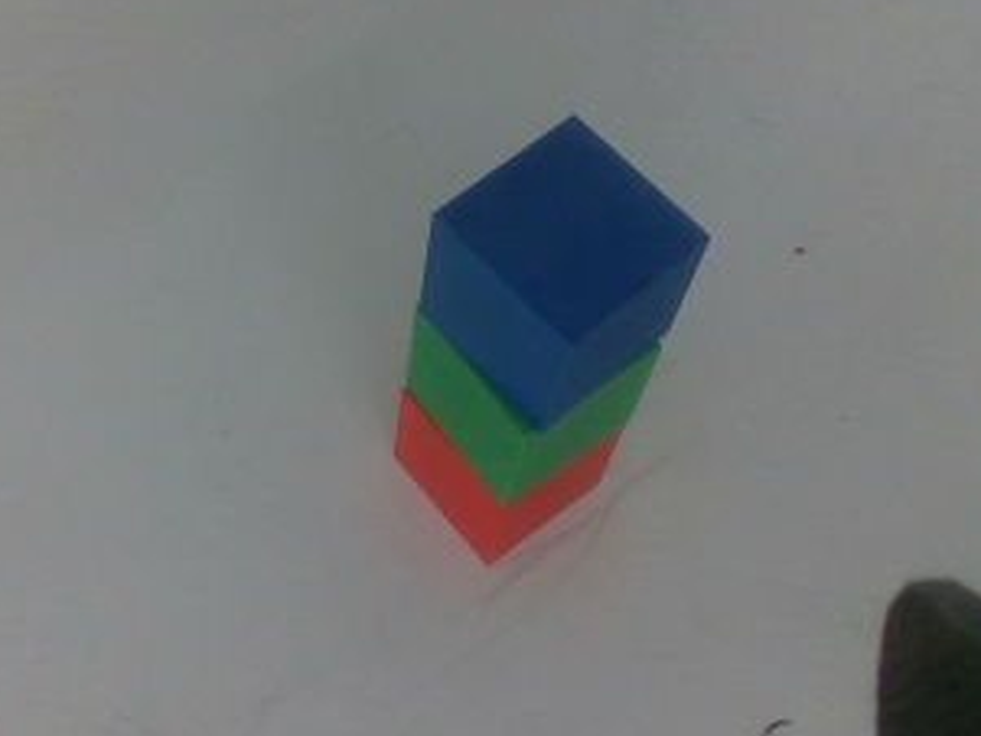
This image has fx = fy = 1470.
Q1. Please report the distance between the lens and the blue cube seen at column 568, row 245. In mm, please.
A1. Roughly 349 millimetres from the viewpoint.

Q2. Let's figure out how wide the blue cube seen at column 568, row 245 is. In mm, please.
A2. I'd estimate 65 millimetres.

